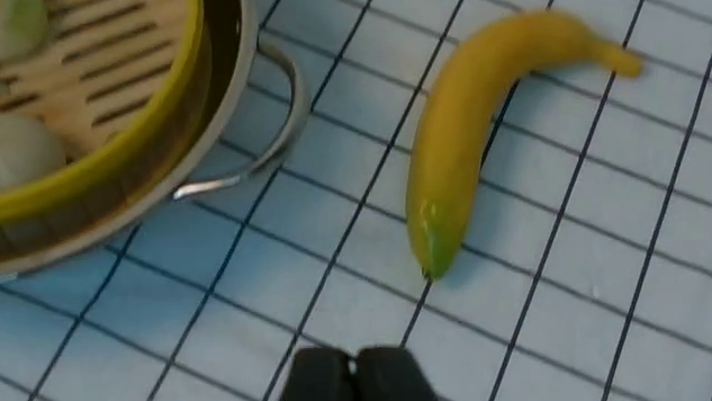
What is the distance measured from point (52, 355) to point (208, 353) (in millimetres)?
73

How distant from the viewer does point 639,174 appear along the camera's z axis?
54.5 centimetres

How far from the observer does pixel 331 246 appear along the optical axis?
51.5cm

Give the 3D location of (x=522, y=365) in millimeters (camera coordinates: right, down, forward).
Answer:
(79, 79, 495)

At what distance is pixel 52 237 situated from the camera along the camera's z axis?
445 mm

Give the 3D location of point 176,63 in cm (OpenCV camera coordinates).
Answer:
(-8.1, -6.1, 45.4)

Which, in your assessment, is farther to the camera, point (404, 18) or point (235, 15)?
point (404, 18)

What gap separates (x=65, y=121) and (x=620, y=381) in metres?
0.290

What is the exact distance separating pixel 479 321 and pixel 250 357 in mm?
113

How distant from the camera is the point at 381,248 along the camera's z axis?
51.6cm

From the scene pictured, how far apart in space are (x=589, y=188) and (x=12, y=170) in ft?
0.951

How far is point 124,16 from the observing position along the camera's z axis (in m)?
0.502

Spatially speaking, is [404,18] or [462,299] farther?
[404,18]

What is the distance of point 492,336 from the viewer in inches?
19.71

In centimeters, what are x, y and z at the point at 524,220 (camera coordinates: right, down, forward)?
(8.7, 1.0, 53.0)

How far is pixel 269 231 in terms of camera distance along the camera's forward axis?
20.33 inches

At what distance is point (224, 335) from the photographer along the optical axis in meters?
0.489

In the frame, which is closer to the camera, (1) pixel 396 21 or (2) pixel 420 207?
(2) pixel 420 207

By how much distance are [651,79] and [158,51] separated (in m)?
0.272

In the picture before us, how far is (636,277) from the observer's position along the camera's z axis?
20.43 inches

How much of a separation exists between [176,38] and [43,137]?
0.088 m
